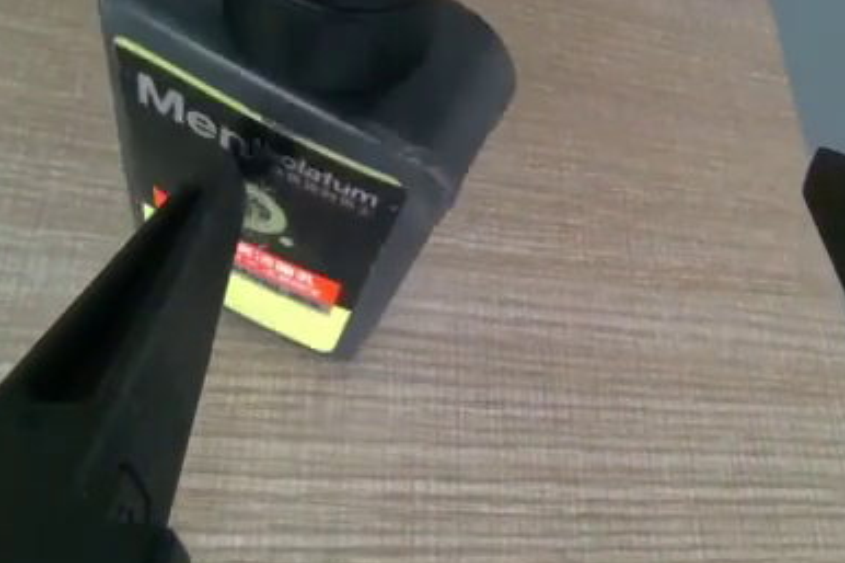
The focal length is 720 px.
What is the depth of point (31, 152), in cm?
19.0
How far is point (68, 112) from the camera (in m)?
0.197
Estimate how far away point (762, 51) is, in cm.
28.9
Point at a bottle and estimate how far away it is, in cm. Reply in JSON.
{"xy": [301, 60], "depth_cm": 9.8}
